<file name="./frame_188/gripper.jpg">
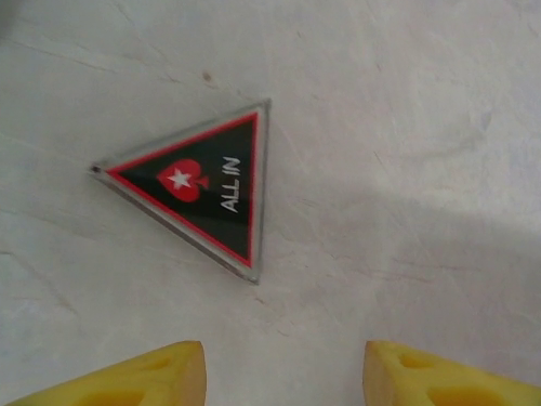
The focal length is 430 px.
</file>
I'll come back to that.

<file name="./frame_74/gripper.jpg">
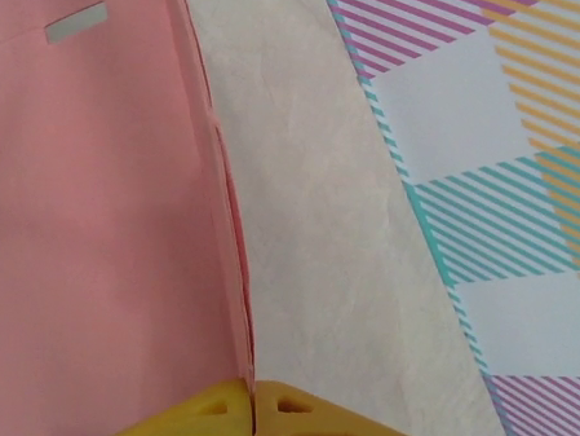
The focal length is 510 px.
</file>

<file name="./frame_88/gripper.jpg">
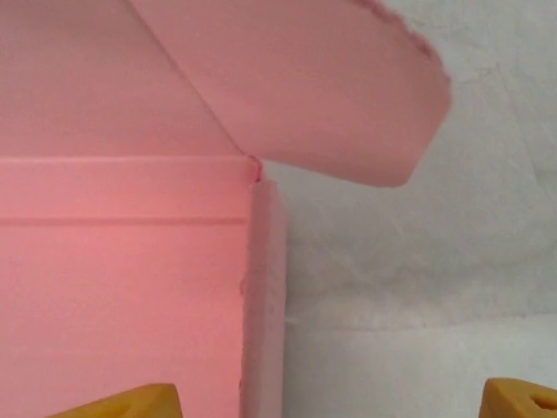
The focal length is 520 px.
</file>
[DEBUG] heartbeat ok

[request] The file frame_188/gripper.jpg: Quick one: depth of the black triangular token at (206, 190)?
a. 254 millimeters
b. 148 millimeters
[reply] b.
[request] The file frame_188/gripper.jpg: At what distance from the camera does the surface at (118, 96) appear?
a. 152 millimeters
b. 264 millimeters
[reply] a.
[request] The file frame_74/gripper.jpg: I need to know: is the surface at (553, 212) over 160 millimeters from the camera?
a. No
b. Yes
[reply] b.
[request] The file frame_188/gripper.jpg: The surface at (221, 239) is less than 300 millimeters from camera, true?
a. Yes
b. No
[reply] a.
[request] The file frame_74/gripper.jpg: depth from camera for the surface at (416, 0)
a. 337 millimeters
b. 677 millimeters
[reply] a.
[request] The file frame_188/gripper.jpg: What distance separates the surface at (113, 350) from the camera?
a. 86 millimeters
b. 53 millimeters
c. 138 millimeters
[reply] c.
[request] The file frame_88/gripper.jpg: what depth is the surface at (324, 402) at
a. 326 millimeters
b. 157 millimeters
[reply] b.
